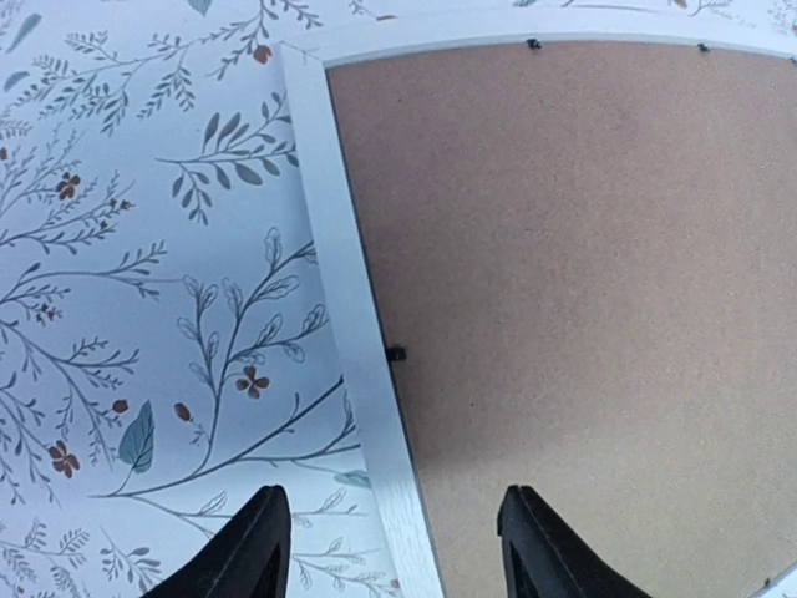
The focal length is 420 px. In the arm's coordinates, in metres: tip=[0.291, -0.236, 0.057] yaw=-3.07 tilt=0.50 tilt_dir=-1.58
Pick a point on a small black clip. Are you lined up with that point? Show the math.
Small black clip: at (396, 354)
Spot straight below the gripper: (390, 449)
Error right in the image ≈ 0.002 m
Error up in the image ≈ 0.034 m
Image right, in the arm's axes = (cos(yaw), sin(yaw)) = (cos(-3.07), sin(-3.07)) = (-0.997, -0.072)
Image up, in the arm's axes = (-sin(yaw), cos(yaw)) = (0.072, -0.997)
Move = error right × image right + error up × image up = 0.002 × (-0.997, -0.072) + 0.034 × (0.072, -0.997) = (0.000, -0.034) m
Target = tip + move = (0.291, -0.236) + (0.000, -0.034) = (0.291, -0.270) m
Length of the move = √(0.000² + (-0.034)²) = 0.034 m
Lined up (within 0.02 m)? 0.034 ≥ 0.02, so no
